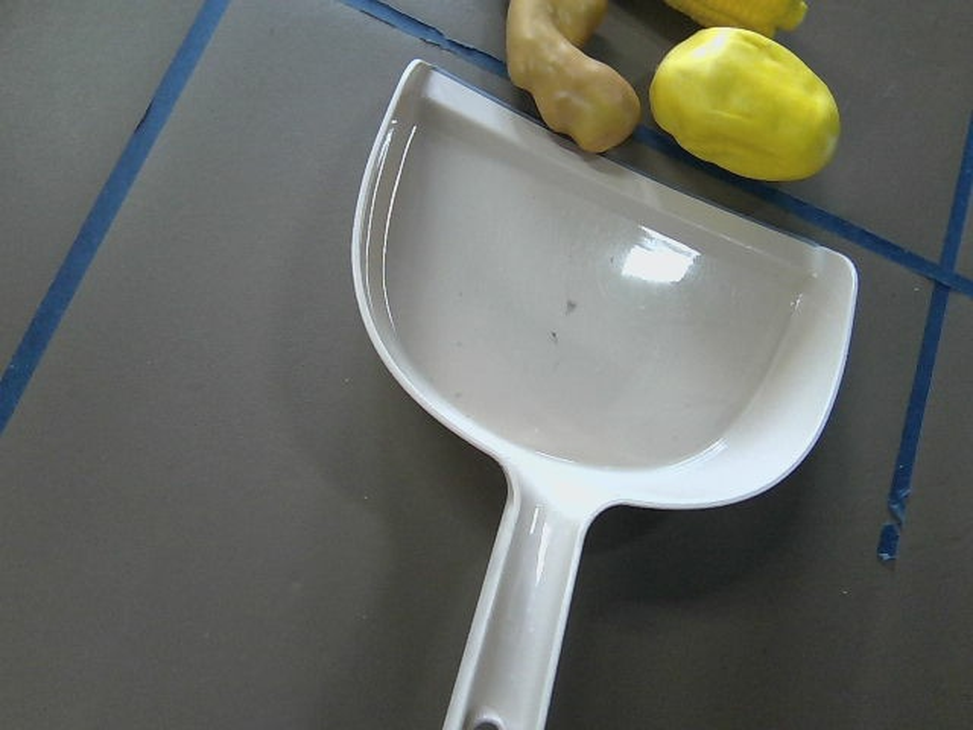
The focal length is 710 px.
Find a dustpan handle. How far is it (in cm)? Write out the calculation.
Pixel: (505, 683)
Edges: (479, 600), (564, 622)
Size in pixels = √((564 − 479)² + (622 − 600)²) = 88 px
Real size ≈ 3.1 cm
Distance = focal length × real size / size in pixels = 710 × 3.1 / 88 = 25.0 cm
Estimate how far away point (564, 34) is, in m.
0.33
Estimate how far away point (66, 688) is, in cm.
27.2
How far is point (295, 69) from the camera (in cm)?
33.1
